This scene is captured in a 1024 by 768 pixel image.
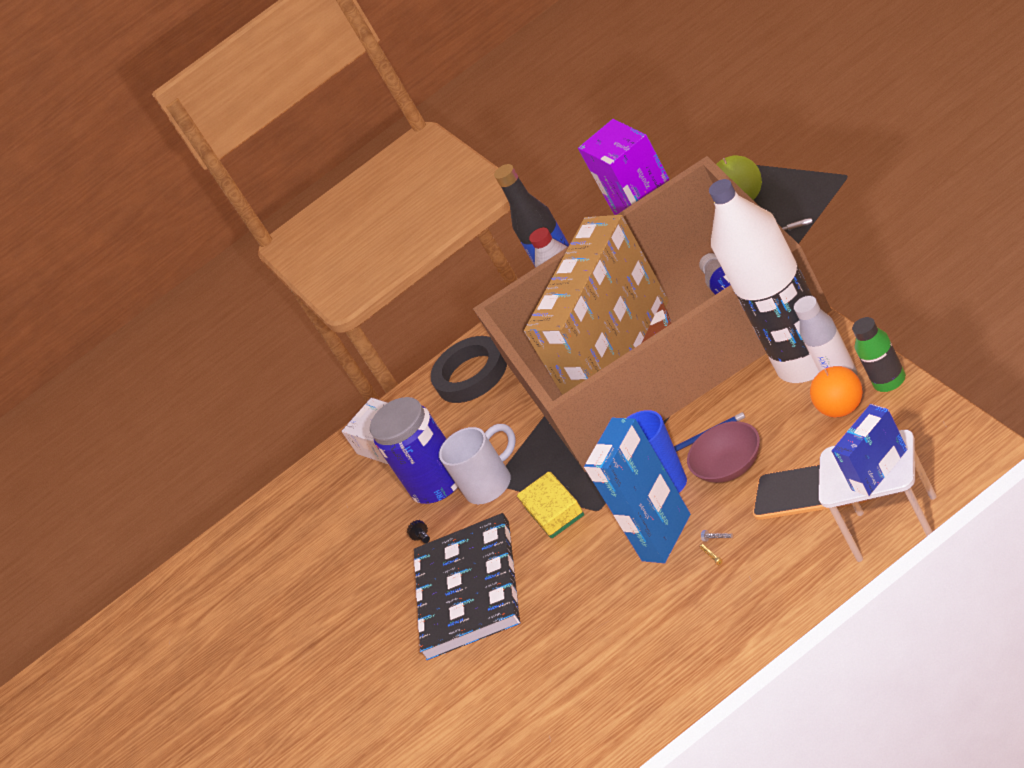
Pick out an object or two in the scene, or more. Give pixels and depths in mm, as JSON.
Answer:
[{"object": "bowl", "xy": [724, 452], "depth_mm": 3005}, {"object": "mug", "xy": [477, 462], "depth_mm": 3109}]

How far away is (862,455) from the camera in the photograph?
2.648 meters

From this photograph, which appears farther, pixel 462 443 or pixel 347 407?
pixel 347 407

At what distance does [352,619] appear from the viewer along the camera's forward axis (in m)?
3.102

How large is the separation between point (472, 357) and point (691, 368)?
43.7cm

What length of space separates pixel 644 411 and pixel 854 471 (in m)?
0.396

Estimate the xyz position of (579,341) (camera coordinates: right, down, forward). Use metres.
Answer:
(0.091, -0.057, 3.095)

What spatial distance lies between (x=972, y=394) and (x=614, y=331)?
3.500ft

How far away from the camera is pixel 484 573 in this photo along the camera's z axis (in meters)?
3.021

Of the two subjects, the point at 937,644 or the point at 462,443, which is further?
the point at 462,443

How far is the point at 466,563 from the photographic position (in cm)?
305.1

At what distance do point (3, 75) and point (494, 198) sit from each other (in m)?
1.382

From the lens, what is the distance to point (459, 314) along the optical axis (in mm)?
4850

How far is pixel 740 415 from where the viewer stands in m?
3.037

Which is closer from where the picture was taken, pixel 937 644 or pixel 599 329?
pixel 937 644

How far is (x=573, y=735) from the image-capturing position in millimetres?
2770

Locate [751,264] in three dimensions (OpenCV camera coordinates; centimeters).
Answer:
(30.3, -15.1, 291.2)

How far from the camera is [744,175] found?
3328 millimetres
